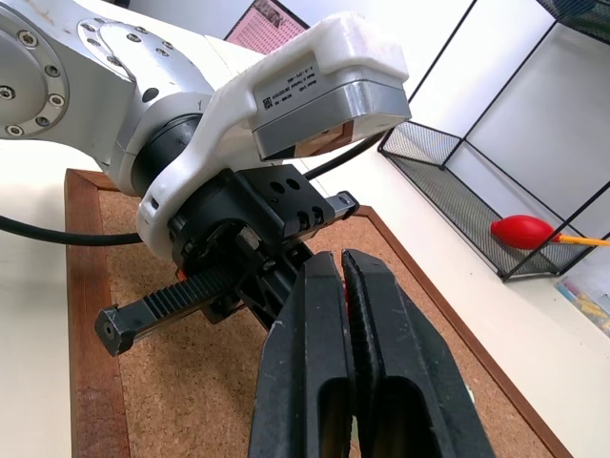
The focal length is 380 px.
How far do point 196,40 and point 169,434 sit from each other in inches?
22.22

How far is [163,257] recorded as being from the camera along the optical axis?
5.89 inches

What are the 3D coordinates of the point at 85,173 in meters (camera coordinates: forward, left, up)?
(0.250, 0.145, 0.039)

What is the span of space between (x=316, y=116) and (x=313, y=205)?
47mm

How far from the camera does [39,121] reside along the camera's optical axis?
5.55 inches

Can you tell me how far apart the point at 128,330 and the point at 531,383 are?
339mm

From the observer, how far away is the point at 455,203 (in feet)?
1.91

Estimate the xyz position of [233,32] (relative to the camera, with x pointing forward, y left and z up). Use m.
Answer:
(1.055, 0.188, 0.564)

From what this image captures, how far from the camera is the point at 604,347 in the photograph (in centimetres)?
45.2

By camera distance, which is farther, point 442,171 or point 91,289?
point 442,171

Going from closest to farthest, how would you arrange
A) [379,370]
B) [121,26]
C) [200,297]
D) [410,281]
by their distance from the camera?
[379,370] < [200,297] < [121,26] < [410,281]

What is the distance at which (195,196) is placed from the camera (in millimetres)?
134

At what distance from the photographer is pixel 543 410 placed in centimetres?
29.3

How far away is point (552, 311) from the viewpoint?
1.517 ft

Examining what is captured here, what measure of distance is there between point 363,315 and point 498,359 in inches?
12.31

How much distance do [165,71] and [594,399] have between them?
44.1 cm

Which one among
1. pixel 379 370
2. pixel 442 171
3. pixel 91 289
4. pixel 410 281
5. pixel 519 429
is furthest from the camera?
pixel 442 171

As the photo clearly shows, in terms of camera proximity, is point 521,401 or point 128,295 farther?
point 521,401

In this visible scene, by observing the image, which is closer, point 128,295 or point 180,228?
point 180,228

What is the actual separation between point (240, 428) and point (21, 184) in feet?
0.62

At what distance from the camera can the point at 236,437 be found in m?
0.17

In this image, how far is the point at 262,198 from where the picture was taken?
0.13m

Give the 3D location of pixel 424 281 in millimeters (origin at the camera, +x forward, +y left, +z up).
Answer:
(347, -116, -47)
